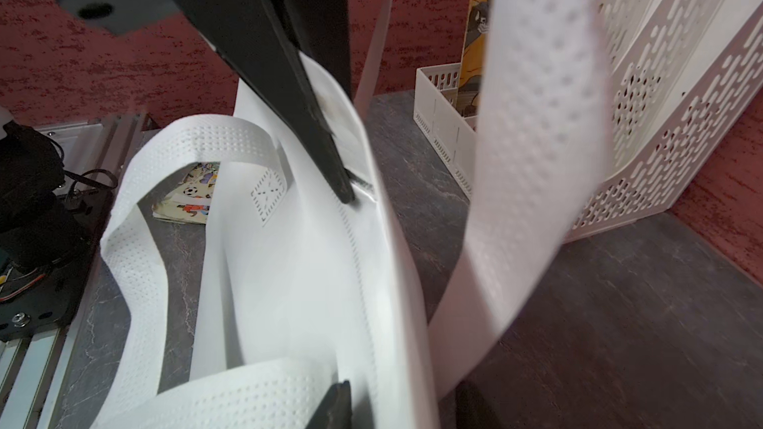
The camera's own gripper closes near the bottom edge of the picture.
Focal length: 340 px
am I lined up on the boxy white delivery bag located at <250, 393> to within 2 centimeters no
